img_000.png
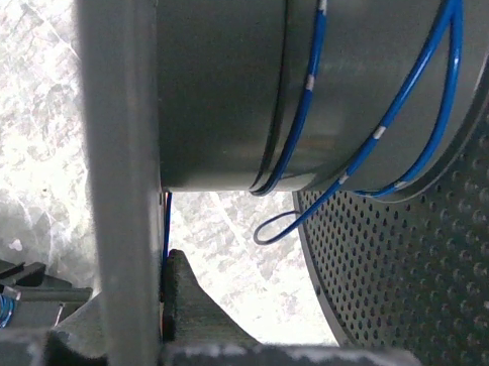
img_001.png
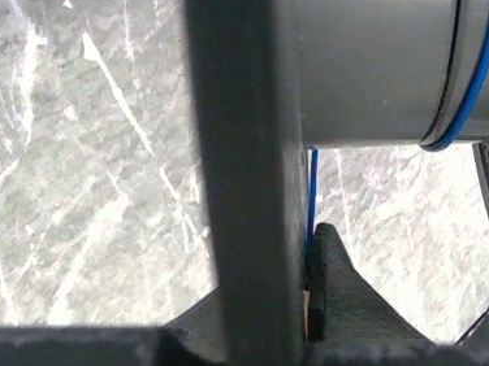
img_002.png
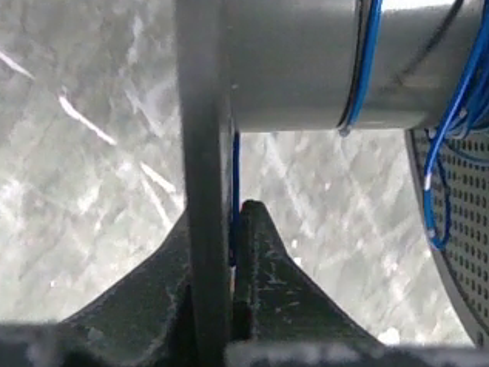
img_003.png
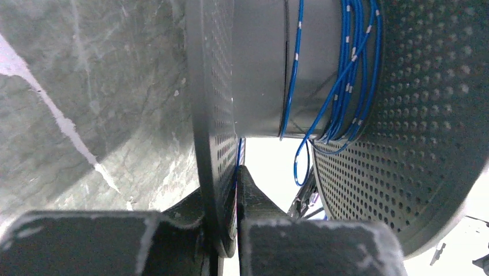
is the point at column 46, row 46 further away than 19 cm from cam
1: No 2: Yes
1: No
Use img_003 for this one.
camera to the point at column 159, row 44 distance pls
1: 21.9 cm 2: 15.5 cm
2: 15.5 cm
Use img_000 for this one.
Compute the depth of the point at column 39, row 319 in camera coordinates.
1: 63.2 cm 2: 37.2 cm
2: 37.2 cm
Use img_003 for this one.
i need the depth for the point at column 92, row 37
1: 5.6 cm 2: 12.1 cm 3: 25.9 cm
2: 12.1 cm
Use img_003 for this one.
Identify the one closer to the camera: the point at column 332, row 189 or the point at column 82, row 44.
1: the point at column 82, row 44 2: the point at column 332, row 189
1: the point at column 82, row 44
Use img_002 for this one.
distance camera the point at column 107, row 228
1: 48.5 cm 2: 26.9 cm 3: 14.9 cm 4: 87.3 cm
2: 26.9 cm
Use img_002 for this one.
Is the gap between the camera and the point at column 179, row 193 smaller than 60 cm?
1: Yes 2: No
1: Yes
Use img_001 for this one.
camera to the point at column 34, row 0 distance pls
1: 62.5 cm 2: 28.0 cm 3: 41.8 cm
3: 41.8 cm
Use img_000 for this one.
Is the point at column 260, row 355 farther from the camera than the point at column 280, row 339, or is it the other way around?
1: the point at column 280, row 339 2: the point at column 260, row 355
1: the point at column 280, row 339
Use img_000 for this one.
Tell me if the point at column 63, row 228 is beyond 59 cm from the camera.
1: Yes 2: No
2: No
